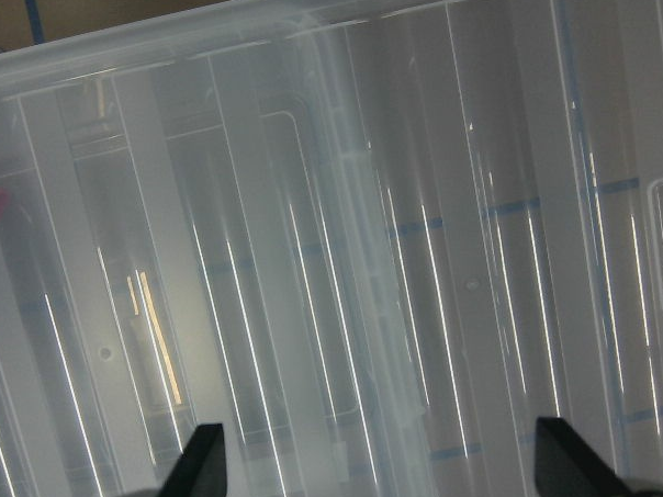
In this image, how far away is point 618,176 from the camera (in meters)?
0.313

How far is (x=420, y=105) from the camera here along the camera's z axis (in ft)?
1.033

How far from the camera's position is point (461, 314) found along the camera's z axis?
0.334 metres

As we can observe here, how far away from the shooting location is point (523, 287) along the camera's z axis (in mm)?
329

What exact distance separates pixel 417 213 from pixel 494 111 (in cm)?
7.8

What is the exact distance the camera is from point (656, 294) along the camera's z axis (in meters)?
0.320

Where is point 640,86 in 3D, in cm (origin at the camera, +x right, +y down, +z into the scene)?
(18.6, -9.8, 30.4)

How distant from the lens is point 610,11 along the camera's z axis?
0.982 ft

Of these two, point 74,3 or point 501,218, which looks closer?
point 501,218

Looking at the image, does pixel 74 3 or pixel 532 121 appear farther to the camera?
pixel 74 3

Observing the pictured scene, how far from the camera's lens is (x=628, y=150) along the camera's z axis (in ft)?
1.017

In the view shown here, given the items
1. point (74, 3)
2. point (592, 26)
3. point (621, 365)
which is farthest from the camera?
point (74, 3)

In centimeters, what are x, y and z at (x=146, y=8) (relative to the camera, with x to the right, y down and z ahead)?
(-17.2, -22.4, 47.6)

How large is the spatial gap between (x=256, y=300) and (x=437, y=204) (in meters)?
0.136

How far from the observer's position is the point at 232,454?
0.362 metres

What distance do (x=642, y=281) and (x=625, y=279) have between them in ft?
0.035

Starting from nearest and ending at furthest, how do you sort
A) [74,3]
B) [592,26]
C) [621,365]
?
1. [592,26]
2. [621,365]
3. [74,3]

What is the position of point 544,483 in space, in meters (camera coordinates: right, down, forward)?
(0.058, 0.064, 0.139)

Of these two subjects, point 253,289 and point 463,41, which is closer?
point 463,41

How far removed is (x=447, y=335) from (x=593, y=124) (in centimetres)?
16.0

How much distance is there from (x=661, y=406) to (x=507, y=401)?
10.0 centimetres

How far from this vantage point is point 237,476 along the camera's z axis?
364 millimetres

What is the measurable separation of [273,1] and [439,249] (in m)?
0.181
